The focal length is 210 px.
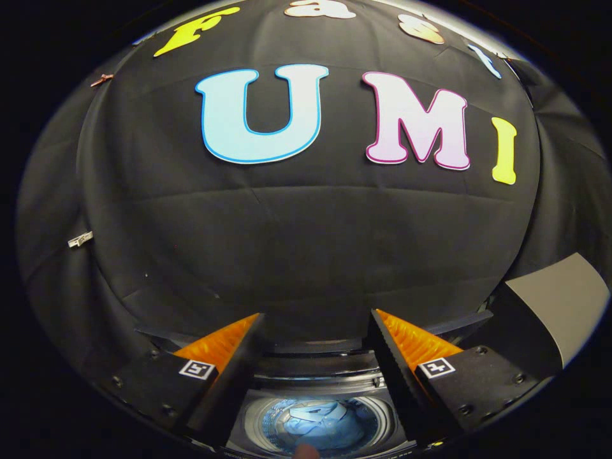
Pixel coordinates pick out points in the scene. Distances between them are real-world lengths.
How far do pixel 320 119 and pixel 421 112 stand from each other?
10.84 inches

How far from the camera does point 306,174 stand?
0.46 metres

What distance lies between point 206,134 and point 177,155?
0.10 metres

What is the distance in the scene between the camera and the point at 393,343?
95 mm

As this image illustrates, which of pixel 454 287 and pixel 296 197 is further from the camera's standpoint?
pixel 454 287

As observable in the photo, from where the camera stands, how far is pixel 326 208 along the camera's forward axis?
1.616 feet

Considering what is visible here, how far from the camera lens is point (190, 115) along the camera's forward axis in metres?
0.38

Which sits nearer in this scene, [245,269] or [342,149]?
[342,149]

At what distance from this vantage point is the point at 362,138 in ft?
1.44

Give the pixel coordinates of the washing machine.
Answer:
(315, 375)

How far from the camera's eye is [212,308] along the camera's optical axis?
0.59 metres

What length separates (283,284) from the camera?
22.09 inches

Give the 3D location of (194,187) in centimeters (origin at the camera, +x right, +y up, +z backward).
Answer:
(-27.2, 12.0, -44.9)

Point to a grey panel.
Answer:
(565, 305)

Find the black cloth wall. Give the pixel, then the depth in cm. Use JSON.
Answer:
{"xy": [303, 255], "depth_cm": 53.2}

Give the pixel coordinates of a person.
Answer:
(306, 451)

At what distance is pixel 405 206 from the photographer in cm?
49.8

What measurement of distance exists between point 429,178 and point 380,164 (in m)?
0.15

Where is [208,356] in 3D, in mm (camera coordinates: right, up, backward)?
(-55, -77, -84)

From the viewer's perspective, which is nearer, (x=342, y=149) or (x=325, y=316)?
(x=342, y=149)

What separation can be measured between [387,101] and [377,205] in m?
0.32
